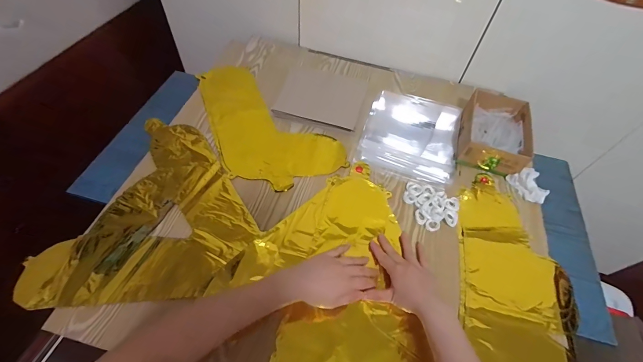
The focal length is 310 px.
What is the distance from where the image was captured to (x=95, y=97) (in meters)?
0.984

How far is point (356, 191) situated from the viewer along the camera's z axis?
612 mm

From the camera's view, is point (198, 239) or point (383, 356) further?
point (198, 239)

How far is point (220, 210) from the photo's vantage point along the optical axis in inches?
22.51

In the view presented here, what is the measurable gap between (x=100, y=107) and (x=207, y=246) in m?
0.792

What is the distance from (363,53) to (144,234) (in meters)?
0.683

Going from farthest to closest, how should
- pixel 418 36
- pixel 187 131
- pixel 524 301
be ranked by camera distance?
pixel 418 36, pixel 187 131, pixel 524 301

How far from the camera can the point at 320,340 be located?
46.6cm

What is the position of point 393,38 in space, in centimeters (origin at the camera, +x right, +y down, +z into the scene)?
(18.6, -36.7, 80.6)

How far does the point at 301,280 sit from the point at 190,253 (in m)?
0.206

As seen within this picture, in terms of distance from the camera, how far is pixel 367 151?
0.680 meters

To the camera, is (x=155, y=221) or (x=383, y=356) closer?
(x=383, y=356)

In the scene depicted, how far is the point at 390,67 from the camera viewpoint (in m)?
0.864

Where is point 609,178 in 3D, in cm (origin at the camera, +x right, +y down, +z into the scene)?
(124.5, -1.2, 134.4)

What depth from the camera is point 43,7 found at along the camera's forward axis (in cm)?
82.4

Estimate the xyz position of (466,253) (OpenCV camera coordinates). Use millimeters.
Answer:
(261, 129, 560)

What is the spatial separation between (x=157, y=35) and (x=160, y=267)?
90.0cm

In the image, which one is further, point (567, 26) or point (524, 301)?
point (567, 26)

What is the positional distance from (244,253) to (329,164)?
0.247 metres

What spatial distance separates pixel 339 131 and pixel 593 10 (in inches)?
23.46

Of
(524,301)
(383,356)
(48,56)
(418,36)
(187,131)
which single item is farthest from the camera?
(48,56)

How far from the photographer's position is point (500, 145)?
68.3 centimetres

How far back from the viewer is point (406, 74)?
2.844 ft
